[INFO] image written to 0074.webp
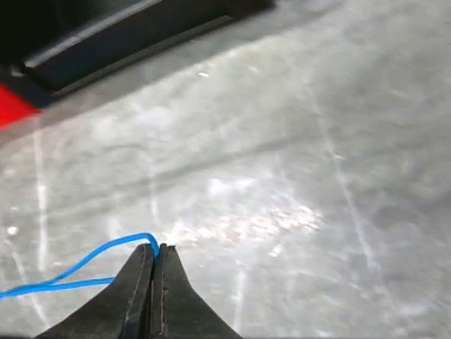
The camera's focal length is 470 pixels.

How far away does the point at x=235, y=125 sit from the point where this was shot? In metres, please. 0.22 meters
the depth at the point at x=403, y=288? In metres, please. 0.21 meters
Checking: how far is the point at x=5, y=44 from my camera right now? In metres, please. 0.20 meters
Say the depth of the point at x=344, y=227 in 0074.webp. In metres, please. 0.21 meters
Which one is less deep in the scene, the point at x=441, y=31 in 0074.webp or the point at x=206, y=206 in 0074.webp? the point at x=441, y=31 in 0074.webp
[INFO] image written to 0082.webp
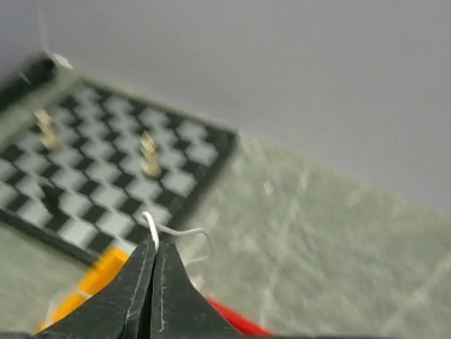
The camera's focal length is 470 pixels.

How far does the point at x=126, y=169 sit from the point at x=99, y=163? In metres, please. 0.05 meters
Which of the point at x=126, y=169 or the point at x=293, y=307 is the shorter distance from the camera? the point at x=293, y=307
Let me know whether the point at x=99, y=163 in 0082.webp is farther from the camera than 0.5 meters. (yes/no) yes
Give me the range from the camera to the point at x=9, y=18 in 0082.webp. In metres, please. 0.82 meters
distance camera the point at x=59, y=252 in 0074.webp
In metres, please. 0.27 meters
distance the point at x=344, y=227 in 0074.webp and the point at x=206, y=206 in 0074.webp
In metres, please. 0.07 meters
